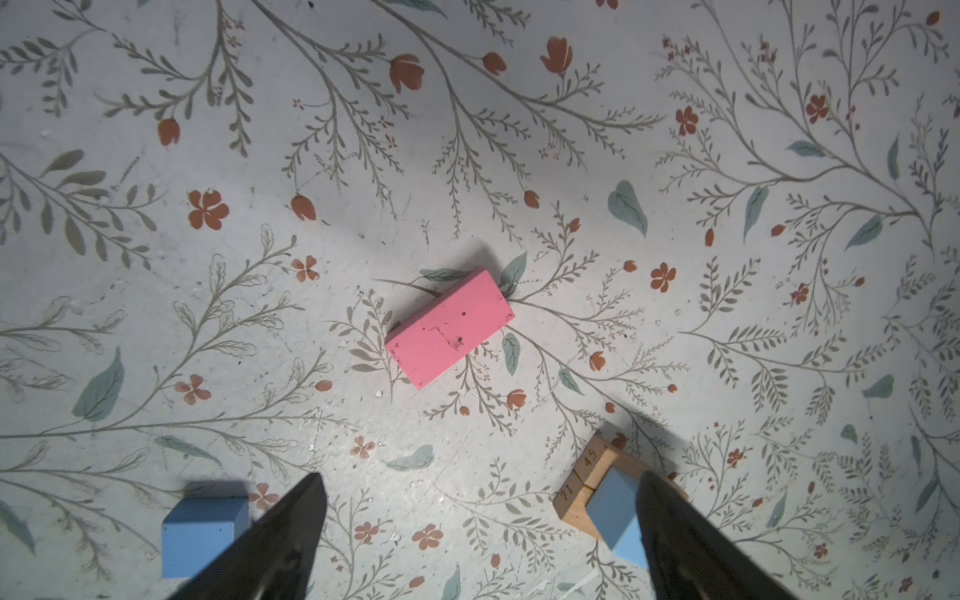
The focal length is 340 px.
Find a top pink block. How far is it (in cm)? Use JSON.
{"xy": [445, 332], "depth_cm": 16.5}
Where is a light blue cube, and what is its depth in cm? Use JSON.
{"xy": [611, 507], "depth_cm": 18.5}
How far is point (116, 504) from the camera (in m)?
0.163
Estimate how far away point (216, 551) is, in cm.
16.2
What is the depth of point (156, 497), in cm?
16.6
